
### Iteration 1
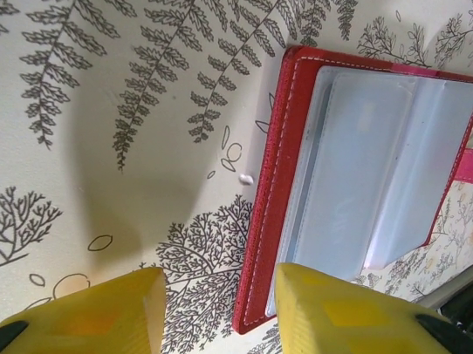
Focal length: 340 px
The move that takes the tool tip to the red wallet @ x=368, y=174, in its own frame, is 6.1 centimeters to the right, 0.6 centimeters up and 5.1 centimeters forward.

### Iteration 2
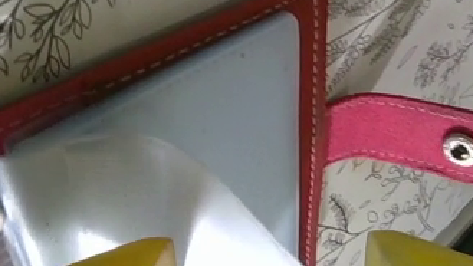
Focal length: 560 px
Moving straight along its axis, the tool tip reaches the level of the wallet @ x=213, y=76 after 2.1 centimeters.
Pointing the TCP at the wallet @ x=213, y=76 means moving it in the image up.
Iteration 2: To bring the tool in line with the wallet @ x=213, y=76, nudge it left.
